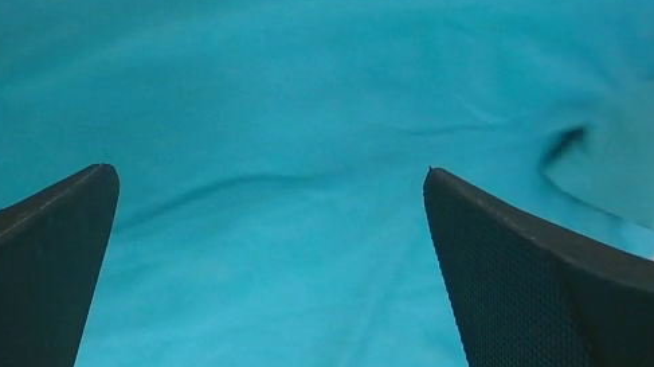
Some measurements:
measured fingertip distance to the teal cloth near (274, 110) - 0.10m
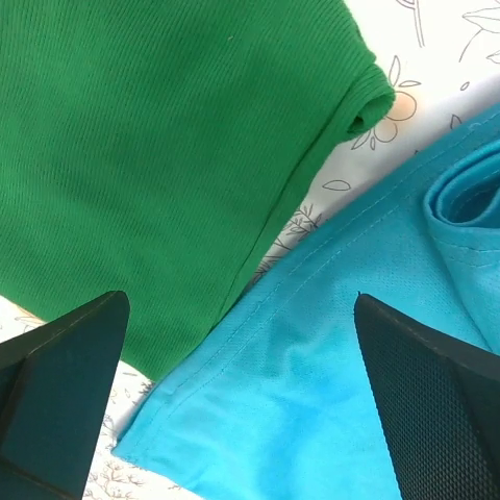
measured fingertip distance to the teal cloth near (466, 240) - 0.09m
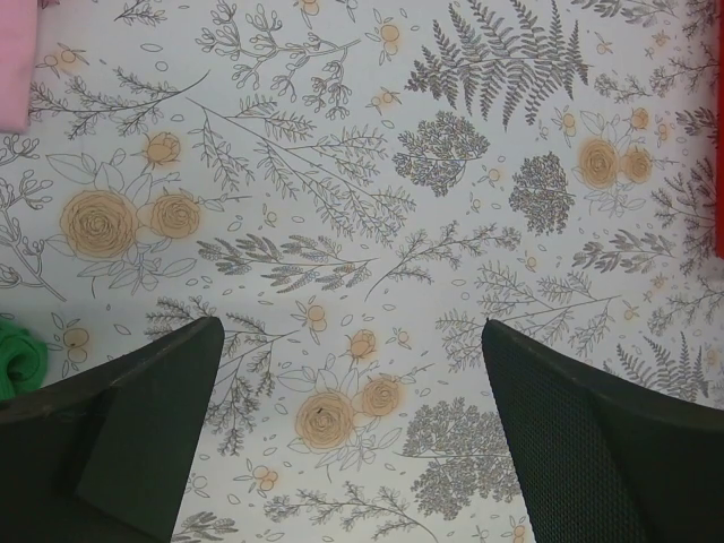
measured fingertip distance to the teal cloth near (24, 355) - 0.17m
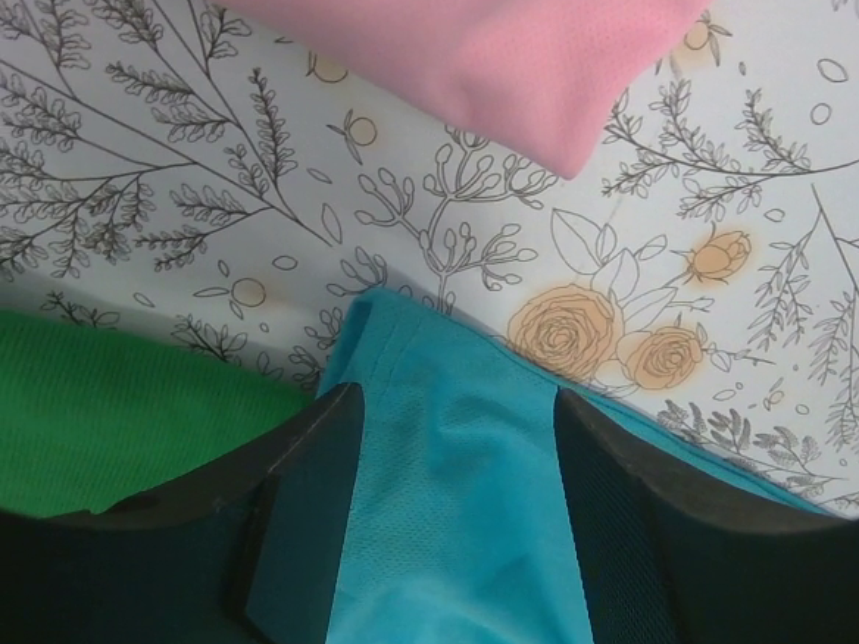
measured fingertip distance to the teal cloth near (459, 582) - 0.09m
